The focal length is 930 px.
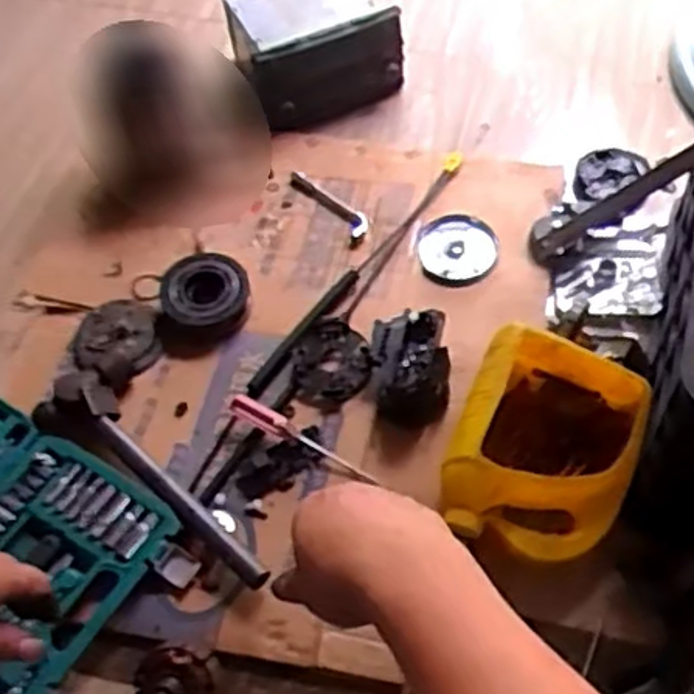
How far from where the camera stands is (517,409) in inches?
38.97

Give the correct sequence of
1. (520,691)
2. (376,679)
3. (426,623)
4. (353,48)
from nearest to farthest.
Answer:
(520,691) < (426,623) < (376,679) < (353,48)

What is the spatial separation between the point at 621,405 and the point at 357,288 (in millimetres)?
343

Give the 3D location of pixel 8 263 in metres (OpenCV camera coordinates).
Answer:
(-0.402, -0.099, 1.141)

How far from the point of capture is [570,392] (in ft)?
3.29

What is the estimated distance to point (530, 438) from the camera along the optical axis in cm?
96.5

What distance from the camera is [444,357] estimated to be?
1006 millimetres

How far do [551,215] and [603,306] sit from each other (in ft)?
0.44

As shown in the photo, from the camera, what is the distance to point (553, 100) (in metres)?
1.32

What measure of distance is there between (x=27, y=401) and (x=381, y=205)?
480 millimetres

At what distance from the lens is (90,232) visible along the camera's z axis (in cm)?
118.4

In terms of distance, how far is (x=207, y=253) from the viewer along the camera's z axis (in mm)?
1102

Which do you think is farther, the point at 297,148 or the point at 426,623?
the point at 297,148

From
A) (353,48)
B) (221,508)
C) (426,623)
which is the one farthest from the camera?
(353,48)

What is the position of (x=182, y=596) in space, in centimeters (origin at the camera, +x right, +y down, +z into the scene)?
(-16.1, 24.6, 92.2)

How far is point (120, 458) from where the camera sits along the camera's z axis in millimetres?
974

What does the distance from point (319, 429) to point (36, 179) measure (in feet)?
1.65

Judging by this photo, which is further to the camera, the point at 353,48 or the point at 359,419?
the point at 353,48

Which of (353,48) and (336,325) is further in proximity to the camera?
(353,48)

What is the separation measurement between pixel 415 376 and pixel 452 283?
0.19 meters

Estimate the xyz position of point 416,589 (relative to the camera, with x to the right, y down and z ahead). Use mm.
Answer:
(32, 111, 421)

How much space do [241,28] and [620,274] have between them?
1.838 feet

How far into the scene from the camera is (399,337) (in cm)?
100.9
